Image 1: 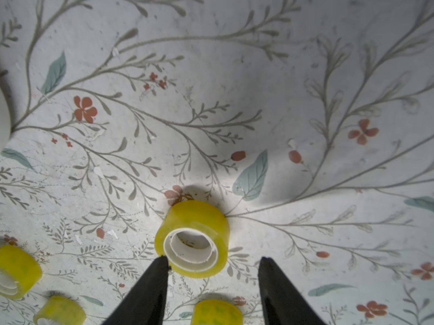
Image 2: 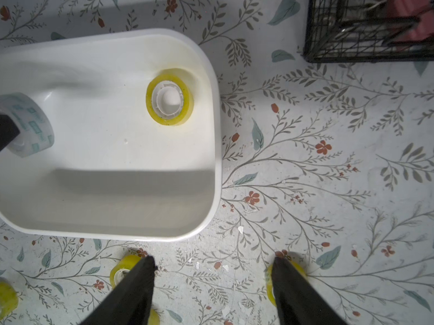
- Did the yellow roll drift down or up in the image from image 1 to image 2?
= up
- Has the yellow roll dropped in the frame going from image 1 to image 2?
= no
